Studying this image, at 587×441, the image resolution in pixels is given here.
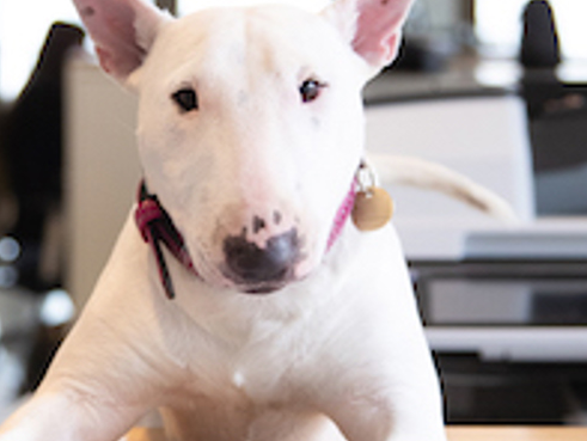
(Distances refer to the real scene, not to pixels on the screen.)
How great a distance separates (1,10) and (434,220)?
5958 millimetres

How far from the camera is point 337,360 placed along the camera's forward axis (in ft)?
2.90

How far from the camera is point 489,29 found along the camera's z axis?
726 cm

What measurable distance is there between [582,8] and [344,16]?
22.0ft

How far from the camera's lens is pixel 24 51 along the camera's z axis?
7.12 m

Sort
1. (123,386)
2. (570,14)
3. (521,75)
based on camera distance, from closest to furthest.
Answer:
(123,386) → (521,75) → (570,14)

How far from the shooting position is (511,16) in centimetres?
735

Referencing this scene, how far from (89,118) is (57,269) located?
2097 mm

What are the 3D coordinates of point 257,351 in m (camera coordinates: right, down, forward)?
(-0.02, 0.09, 0.87)

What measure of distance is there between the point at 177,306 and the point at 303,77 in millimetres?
190

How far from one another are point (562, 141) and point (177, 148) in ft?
3.37

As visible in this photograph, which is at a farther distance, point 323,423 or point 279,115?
point 323,423

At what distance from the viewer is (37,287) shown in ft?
13.5

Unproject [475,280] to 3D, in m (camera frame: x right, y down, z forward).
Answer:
(0.21, 0.07, 1.47)

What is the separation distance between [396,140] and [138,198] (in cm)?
69

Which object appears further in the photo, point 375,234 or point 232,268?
point 375,234

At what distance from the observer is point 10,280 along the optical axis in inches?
169

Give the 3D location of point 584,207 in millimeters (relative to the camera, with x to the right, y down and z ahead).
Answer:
(394, -18, 1722)

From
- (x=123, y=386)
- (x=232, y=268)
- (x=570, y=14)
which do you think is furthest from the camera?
(x=570, y=14)

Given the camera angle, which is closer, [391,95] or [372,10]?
[372,10]

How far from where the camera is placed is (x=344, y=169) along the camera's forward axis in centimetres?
84

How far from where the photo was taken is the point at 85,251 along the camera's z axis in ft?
6.26

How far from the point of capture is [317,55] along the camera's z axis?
0.84 meters
